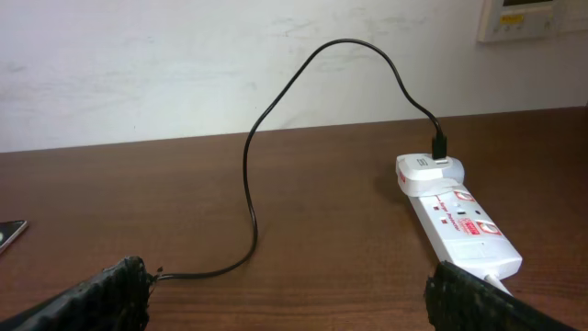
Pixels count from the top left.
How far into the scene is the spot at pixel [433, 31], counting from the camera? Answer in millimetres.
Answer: Relative to the camera, the spot at pixel [433, 31] sits at a depth of 531 mm.
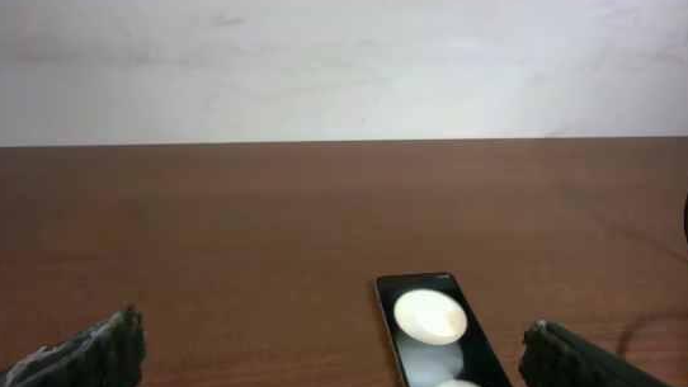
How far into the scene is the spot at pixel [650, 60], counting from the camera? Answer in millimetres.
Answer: Relative to the camera, the spot at pixel [650, 60] sits at a depth of 636 mm.
